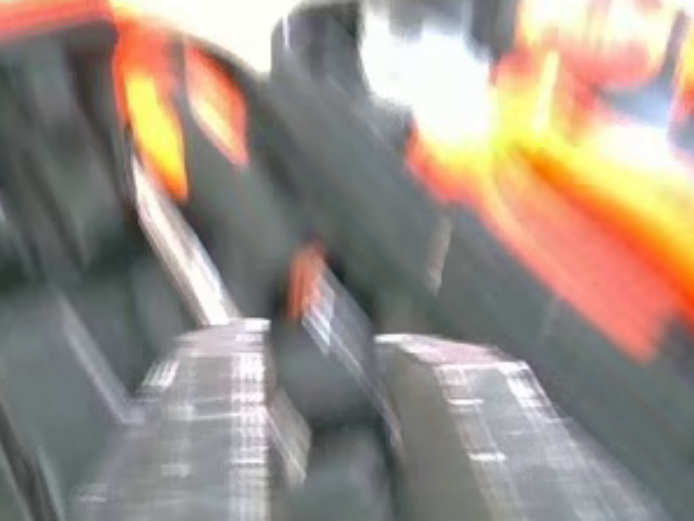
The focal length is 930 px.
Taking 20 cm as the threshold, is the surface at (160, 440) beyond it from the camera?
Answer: nope
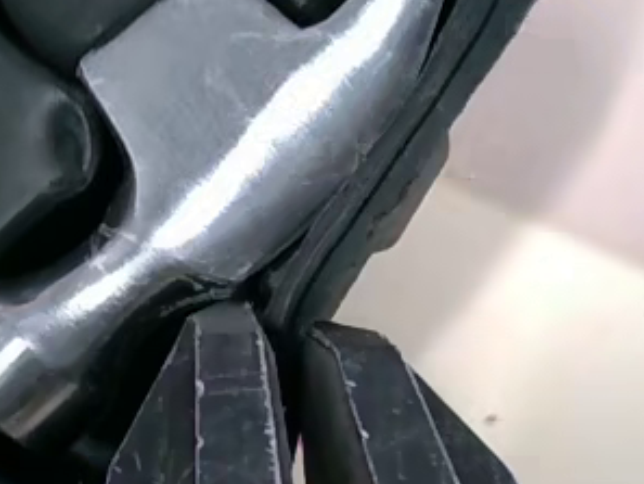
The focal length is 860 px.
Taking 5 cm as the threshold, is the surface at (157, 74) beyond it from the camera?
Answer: yep
